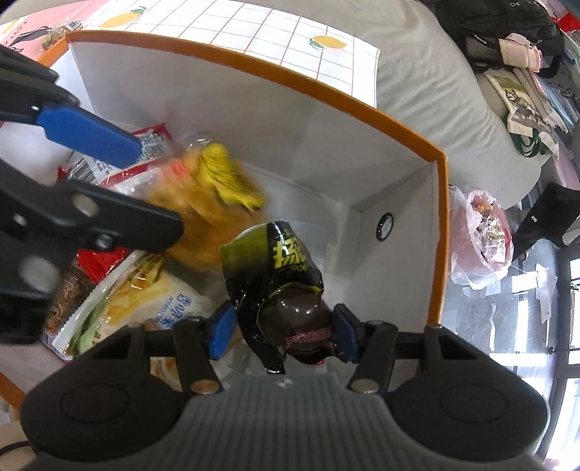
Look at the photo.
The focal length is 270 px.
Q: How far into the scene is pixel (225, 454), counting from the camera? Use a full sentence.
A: From the viewpoint of this photo, pixel (225, 454) is 3.4 centimeters away.
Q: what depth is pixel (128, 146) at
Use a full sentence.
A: The camera is separated from pixel (128, 146) by 10.9 centimeters.
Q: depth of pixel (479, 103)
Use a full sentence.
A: The distance between the lens and pixel (479, 103) is 45.0 centimeters.
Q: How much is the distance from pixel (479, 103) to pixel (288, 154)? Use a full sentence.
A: The straight-line distance between pixel (479, 103) and pixel (288, 154) is 57.7 centimeters.
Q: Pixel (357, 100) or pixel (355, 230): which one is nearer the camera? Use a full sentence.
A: Comparing how far pixel (357, 100) and pixel (355, 230) are from the camera, the nearer is pixel (357, 100).
